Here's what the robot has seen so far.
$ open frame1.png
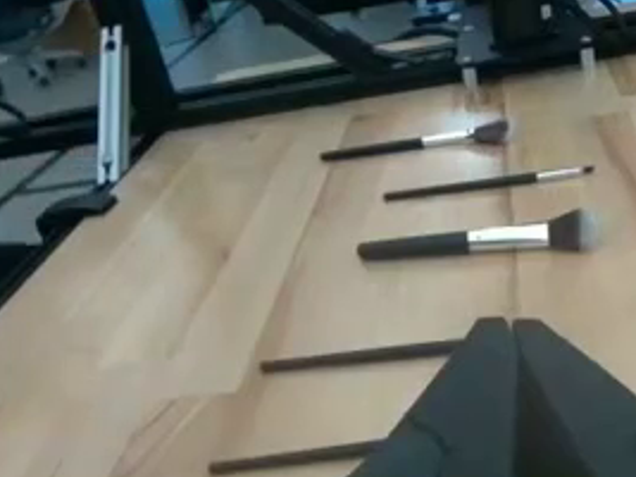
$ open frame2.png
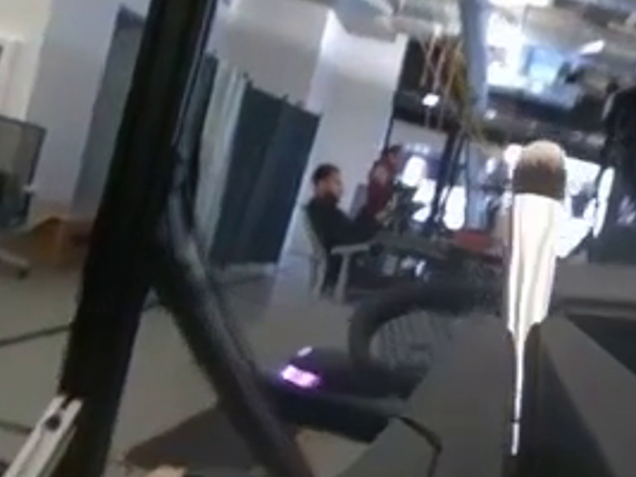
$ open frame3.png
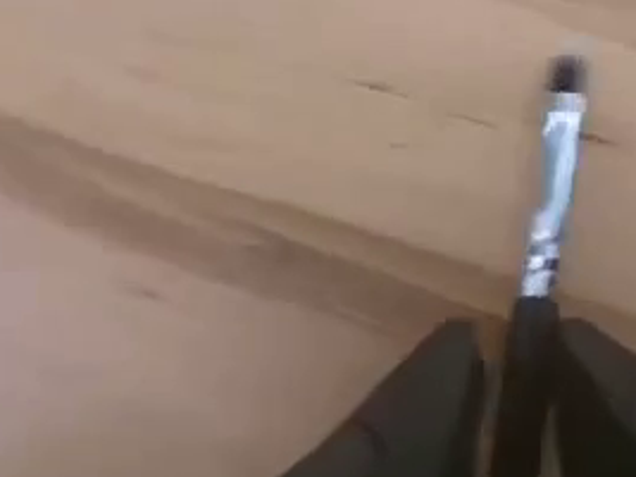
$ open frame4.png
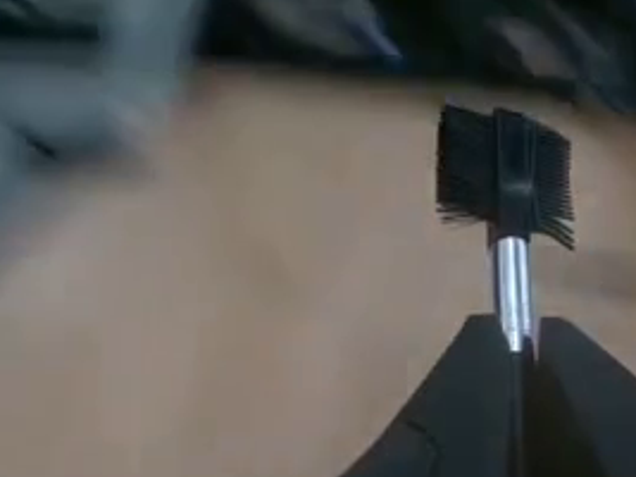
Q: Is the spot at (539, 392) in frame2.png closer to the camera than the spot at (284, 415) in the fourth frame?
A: Yes.
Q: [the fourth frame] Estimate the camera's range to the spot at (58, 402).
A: 29.2 centimetres.
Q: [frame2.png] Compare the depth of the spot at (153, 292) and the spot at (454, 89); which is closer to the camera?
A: The spot at (153, 292).
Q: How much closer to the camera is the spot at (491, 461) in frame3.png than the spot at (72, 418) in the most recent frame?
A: 18.8 centimetres.
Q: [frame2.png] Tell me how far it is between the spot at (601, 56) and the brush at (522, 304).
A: 495.1 centimetres.
